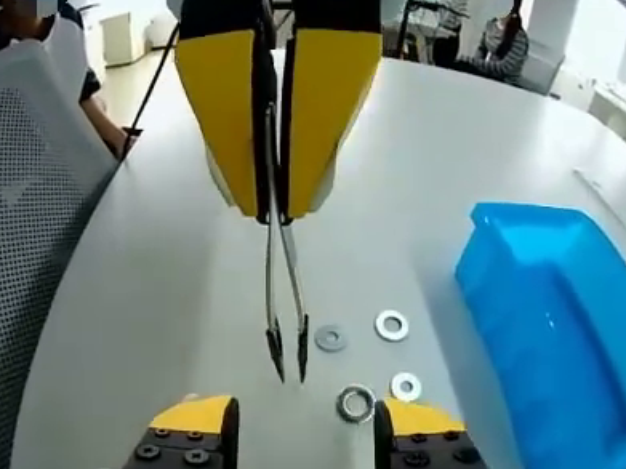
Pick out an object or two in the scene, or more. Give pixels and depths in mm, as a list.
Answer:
- blue container (580, 338): 171 mm

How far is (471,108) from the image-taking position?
492 millimetres

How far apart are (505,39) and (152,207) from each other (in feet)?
7.207

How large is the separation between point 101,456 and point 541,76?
270.6 cm

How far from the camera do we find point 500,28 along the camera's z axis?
1.565 m

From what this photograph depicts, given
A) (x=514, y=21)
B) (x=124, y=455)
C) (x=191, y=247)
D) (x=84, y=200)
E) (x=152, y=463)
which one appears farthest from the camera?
(x=514, y=21)

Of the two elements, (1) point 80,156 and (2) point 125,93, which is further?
(2) point 125,93

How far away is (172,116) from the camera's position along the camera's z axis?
0.359 metres

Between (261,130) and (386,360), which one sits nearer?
(261,130)

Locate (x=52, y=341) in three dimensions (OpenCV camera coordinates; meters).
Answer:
(-0.146, 0.058, 0.141)

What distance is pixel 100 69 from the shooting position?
2.609 metres

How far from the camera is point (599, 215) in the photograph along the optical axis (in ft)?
0.987

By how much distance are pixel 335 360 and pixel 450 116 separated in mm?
412

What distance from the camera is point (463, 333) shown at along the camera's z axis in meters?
0.175

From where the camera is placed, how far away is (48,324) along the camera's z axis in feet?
0.486

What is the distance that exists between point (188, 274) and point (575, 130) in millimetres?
797

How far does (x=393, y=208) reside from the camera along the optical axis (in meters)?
0.256

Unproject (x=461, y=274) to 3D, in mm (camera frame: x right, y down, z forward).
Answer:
(94, 24, 198)
